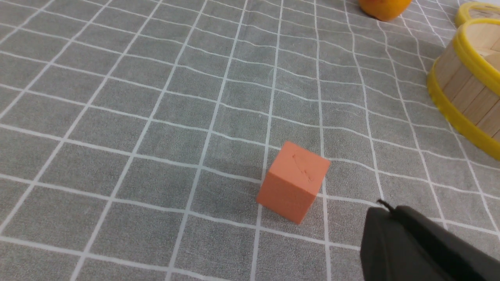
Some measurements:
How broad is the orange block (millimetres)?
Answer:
34
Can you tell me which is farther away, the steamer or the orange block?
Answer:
steamer
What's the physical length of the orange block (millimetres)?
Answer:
48
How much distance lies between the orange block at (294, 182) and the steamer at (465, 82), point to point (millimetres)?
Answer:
247
